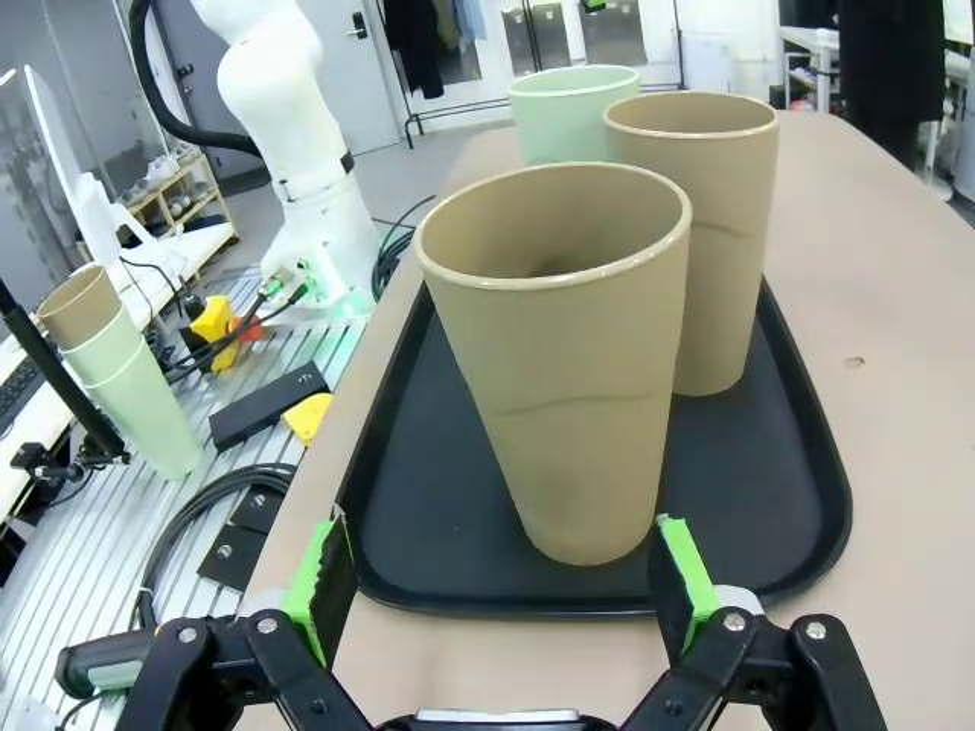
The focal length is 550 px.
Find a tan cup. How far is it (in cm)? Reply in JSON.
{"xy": [503, 242], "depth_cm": 20.7}
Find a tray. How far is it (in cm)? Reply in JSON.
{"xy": [753, 471], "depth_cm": 25.7}
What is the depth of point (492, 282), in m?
0.138
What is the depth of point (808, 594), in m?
0.208
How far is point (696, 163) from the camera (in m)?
0.209
